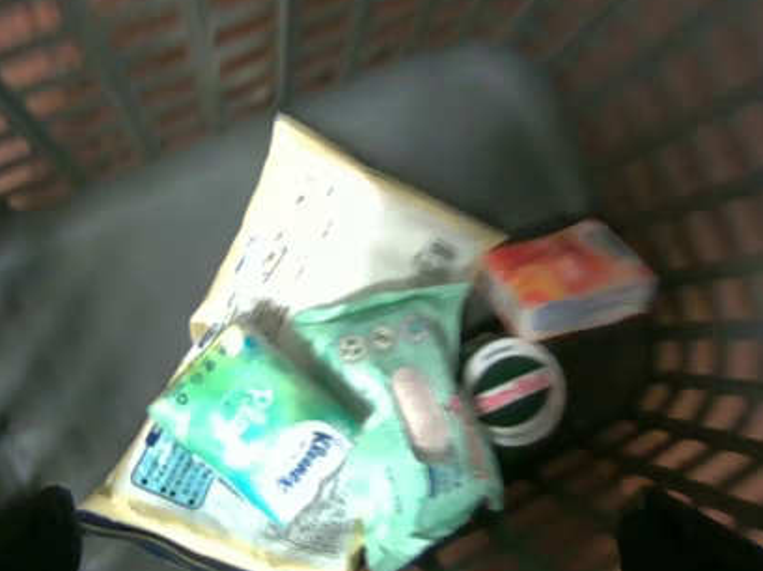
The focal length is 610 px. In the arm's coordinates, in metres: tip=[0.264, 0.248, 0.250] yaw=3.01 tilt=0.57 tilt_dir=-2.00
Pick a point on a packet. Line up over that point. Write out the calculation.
Packet: at (383, 336)
Going straight down, the gripper lands at: (271, 422)
Error right in the image ~ 0.052 m
Error up in the image ~ 0.036 m
Image right, in the arm's axes = (cos(yaw), sin(yaw)) = (cos(3.01), sin(3.01)) = (-0.991, 0.131)
Image up, in the arm's axes = (-sin(yaw), cos(yaw)) = (-0.131, -0.991)
Move = error right * image right + error up * image up = 0.052 * (-0.991, 0.131) + 0.036 * (-0.131, -0.991) = (-0.056, -0.029) m
Goal = tip + move = (0.264, 0.248) + (-0.056, -0.029) = (0.208, 0.219) m
Distance to move = sqrt((-0.056)**2 + (-0.029)**2) = 0.063 m
Already lined up (within 0.02 m)? 0.063 >= 0.02, so no
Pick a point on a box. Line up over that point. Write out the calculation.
Box: at (569, 280)
Going straight down, the gripper lands at: (271, 422)
Error right in the image ~ 0.149 m
Error up in the image ~ 0.065 m
Image right, in the arm's axes = (cos(yaw), sin(yaw)) = (cos(3.01), sin(3.01)) = (-0.991, 0.131)
Image up, in the arm's axes = (-sin(yaw), cos(yaw)) = (-0.131, -0.991)
Move = error right * image right + error up * image up = 0.149 * (-0.991, 0.131) + 0.065 * (-0.131, -0.991) = (-0.156, -0.045) m
Goal = tip + move = (0.264, 0.248) + (-0.156, -0.045) = (0.108, 0.203) m
Distance to move = sqrt((-0.156)**2 + (-0.045)**2) = 0.162 m
Already lined up (within 0.02 m)? 0.162 >= 0.02, so no
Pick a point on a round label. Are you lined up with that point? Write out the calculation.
Round label: at (515, 383)
Going straight down, the gripper lands at: (271, 422)
Error right in the image ~ 0.130 m
Error up in the image ~ 0.014 m
Image right, in the arm's axes = (cos(yaw), sin(yaw)) = (cos(3.01), sin(3.01)) = (-0.991, 0.131)
Image up, in the arm's axes = (-sin(yaw), cos(yaw)) = (-0.131, -0.991)
Move = error right * image right + error up * image up = 0.130 * (-0.991, 0.131) + 0.014 * (-0.131, -0.991) = (-0.131, 0.003) m
Goal = tip + move = (0.264, 0.248) + (-0.131, 0.003) = (0.133, 0.251) m
Distance to move = sqrt((-0.131)**2 + 0.003**2) = 0.131 m
Lined up (within 0.02 m)? 0.131 >= 0.02, so no
